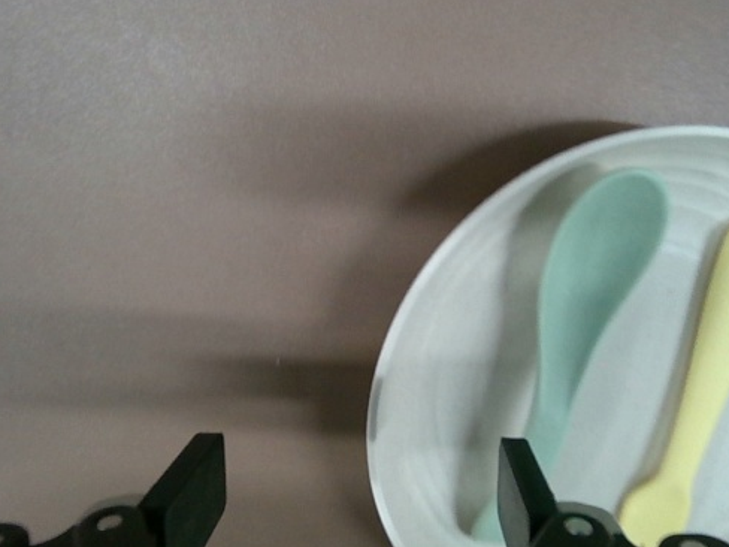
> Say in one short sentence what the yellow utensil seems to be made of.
It seems to be made of plastic.
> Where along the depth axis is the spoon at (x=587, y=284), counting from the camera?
188 mm
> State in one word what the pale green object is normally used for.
Eating
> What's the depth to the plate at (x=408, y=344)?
197 mm
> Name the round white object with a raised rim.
A white plate
